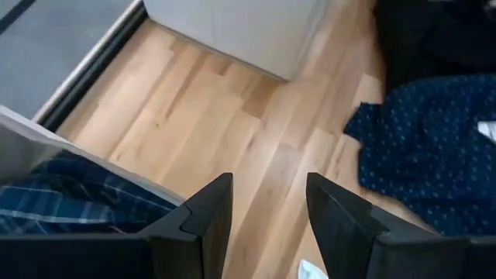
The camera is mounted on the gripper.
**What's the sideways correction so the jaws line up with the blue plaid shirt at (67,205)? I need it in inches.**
Roughly 8.5in left.

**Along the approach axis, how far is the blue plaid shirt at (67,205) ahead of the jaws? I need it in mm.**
141mm ahead.

